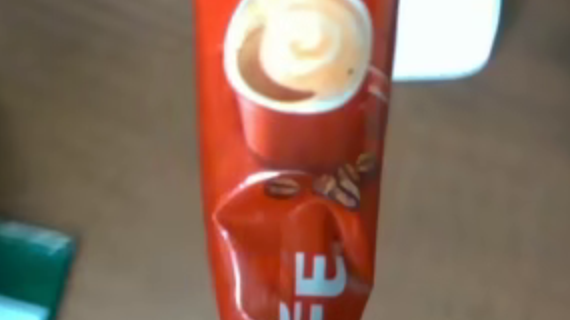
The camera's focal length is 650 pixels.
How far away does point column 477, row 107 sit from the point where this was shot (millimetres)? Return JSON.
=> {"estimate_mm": 360}
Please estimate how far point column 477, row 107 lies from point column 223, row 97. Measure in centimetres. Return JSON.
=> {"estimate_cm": 31}
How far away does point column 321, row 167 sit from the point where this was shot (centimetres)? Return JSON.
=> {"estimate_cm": 7}
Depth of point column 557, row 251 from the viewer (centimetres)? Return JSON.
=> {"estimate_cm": 34}
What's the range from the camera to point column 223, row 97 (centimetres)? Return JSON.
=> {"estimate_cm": 8}
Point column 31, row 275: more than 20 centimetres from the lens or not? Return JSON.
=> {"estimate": true}
